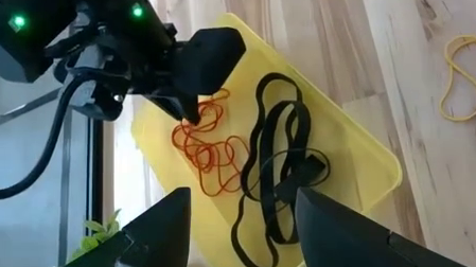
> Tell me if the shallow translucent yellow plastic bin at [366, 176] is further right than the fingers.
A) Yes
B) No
A
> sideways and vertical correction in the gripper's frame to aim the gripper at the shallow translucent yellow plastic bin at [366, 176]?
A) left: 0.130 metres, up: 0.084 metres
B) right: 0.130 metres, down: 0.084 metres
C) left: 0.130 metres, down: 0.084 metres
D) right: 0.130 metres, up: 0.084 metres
B
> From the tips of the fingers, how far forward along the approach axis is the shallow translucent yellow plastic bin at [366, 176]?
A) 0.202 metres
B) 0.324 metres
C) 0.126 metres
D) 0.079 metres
A
